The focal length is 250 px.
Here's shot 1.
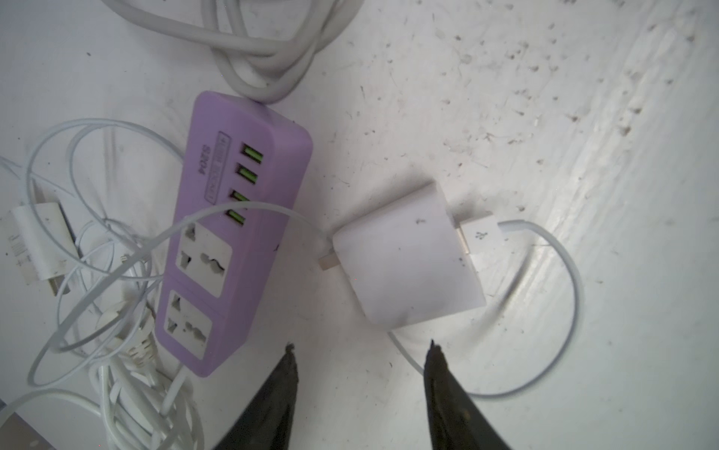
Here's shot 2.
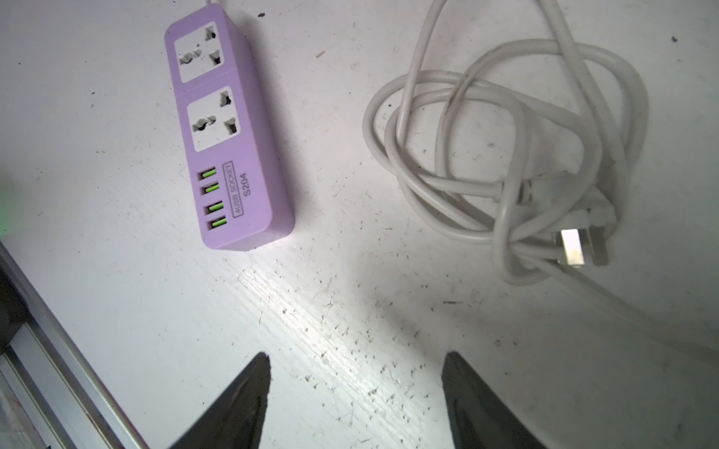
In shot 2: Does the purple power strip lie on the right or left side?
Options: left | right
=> left
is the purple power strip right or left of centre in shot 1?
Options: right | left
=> left
